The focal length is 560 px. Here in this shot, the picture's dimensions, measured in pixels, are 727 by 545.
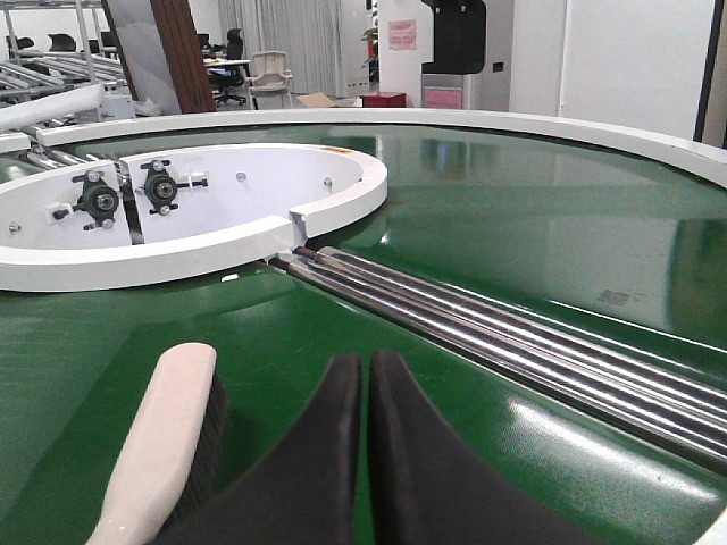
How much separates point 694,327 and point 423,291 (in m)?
0.237

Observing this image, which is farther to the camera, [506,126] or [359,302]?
[506,126]

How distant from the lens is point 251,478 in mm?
75

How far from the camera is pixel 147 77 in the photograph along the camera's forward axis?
214.6cm

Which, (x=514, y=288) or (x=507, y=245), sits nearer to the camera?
(x=514, y=288)

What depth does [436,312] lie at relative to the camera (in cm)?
52.3

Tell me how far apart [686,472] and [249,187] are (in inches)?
37.26

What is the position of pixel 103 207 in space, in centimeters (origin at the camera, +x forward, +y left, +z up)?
(99.9, 45.7, 8.6)

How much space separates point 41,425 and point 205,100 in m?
1.814

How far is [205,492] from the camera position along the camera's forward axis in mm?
309

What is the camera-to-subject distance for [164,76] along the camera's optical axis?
2.019m

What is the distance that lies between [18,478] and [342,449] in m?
0.354

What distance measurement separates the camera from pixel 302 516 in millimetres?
65

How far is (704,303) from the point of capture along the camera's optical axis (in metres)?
0.515

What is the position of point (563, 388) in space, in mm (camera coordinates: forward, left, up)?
(407, -144, -96)

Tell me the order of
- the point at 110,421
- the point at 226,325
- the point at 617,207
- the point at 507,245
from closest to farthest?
1. the point at 110,421
2. the point at 226,325
3. the point at 507,245
4. the point at 617,207

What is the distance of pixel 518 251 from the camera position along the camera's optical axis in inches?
25.76

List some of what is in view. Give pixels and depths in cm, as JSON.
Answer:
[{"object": "rollers", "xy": [511, 329], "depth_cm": 48.6}, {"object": "broom", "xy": [153, 444], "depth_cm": 28.6}]
